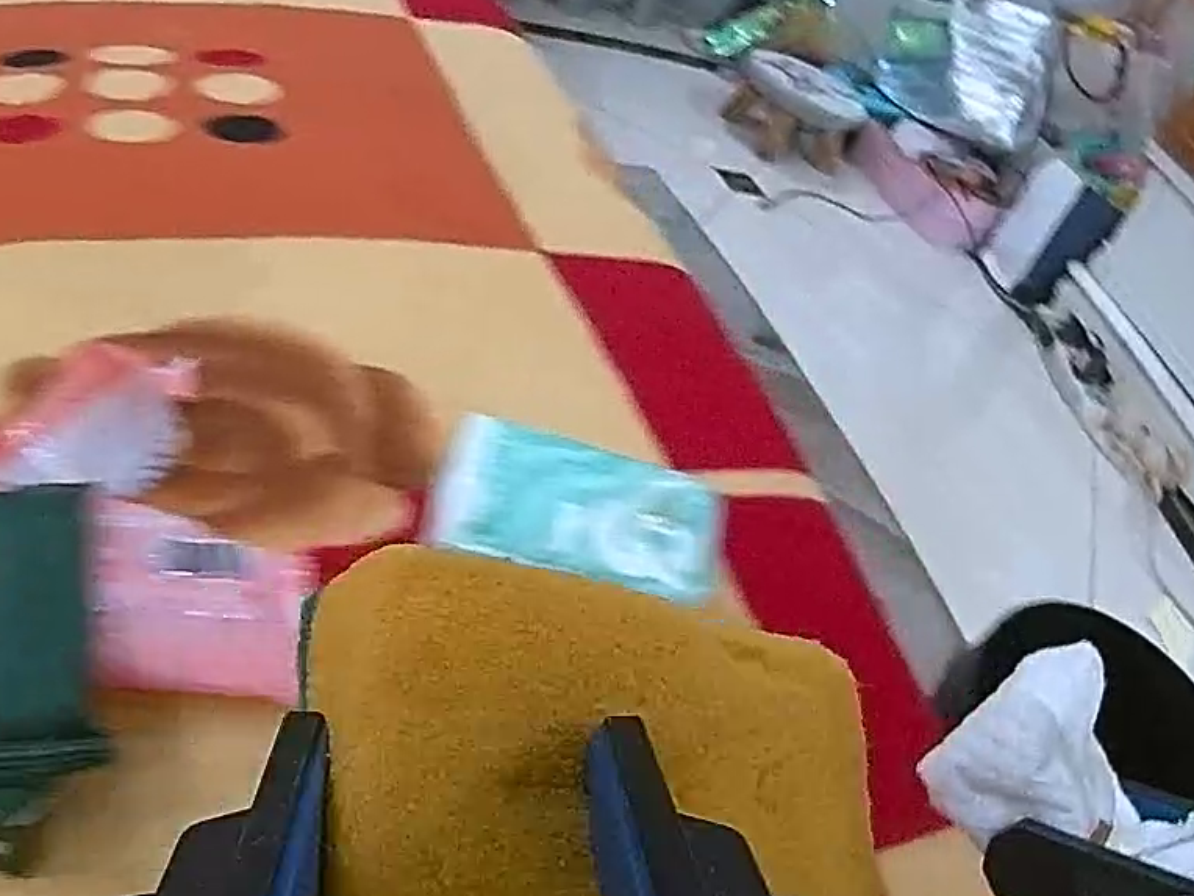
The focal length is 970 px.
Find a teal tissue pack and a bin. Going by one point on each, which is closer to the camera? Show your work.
Teal tissue pack: at (574, 507), depth ≈ 26.6 cm
Bin: at (1158, 701), depth ≈ 35.9 cm
Depths: 26.6 < 35.9
Closer: teal tissue pack
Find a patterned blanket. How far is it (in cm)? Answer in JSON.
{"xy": [193, 215], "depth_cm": 35.7}
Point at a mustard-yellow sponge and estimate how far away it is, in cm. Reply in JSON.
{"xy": [566, 726], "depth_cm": 12.5}
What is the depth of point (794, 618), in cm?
29.8
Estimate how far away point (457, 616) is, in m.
0.127
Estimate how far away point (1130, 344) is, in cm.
143.5
